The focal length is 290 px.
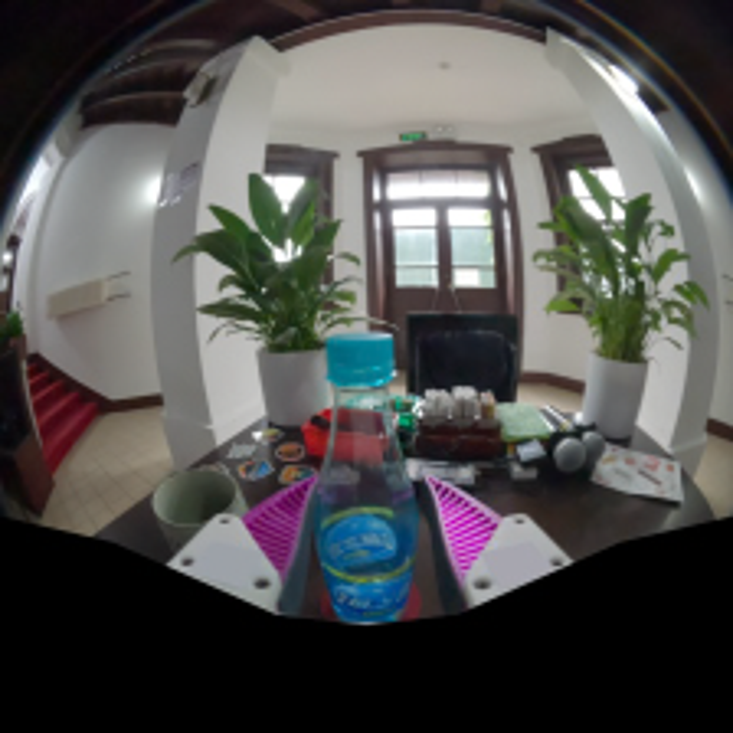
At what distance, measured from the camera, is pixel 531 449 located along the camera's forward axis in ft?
1.21

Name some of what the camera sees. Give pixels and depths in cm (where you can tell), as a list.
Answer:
- small colourful can [253,472]: 40.1 cm
- dark tabletop [148,508]: 26.8 cm
- printed sheet [636,476]
- white pillar [217,197]: 103.4 cm
- tray [459,420]: 48.2 cm
- large leafy potted plant [276,279]: 39.1 cm

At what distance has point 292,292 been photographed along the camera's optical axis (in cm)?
48.7

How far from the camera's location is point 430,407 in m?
0.50

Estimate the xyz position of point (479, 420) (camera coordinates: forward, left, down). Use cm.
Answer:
(47.0, -19.5, 9.8)

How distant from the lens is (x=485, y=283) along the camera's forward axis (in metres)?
3.23

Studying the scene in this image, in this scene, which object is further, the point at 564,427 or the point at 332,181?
the point at 332,181

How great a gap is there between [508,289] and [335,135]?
120.91 inches

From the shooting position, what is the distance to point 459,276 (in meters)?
3.32

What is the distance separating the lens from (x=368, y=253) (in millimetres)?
3310

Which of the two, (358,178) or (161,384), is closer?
(161,384)

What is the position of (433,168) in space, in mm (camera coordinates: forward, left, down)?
(3030, -856, -2581)

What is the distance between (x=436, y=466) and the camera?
38.5 cm

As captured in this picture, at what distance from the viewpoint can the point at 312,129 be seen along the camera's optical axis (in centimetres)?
265.9

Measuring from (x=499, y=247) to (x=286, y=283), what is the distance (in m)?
3.37

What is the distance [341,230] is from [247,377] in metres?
2.59

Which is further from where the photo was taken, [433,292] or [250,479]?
[433,292]

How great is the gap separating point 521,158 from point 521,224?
3.024ft
